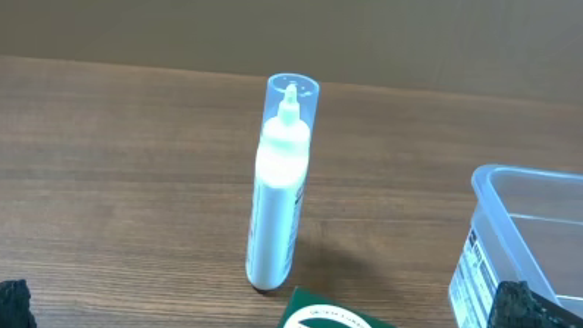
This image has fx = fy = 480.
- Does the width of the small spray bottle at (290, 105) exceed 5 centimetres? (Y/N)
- N
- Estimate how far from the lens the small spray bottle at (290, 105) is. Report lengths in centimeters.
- roughly 27.1 centimetres
